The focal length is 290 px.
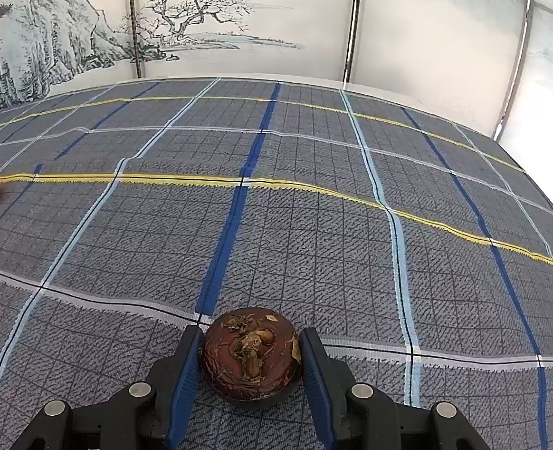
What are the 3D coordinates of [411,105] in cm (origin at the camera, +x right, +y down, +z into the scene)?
(25.0, -22.3, 46.8)

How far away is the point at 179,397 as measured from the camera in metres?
0.069

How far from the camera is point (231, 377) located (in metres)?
0.091

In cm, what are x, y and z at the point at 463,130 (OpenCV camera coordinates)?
(33.7, -17.8, 42.9)

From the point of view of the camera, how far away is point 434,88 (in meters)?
0.605

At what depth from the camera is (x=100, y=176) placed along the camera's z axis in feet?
0.705

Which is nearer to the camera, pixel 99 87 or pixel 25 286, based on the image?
pixel 25 286

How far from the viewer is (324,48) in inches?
22.45

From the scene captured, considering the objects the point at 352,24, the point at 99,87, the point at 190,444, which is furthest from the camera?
the point at 352,24

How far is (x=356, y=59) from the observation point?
1.907 ft

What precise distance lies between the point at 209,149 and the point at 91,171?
4.32 inches

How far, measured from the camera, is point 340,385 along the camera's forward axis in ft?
0.253

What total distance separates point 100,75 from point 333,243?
0.742 metres

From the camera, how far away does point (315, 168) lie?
240 millimetres

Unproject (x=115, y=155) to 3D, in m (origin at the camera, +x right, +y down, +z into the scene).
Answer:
(-0.150, -0.070, 0.242)

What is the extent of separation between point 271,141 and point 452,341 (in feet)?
0.735

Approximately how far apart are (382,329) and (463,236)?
0.122 m

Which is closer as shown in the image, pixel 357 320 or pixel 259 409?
pixel 259 409

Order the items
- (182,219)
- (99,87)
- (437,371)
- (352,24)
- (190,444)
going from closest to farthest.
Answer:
(190,444)
(437,371)
(182,219)
(99,87)
(352,24)

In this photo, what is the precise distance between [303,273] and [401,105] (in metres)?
0.437

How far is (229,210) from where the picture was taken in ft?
0.622

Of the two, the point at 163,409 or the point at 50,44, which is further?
the point at 50,44

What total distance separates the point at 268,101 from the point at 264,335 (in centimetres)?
33.7
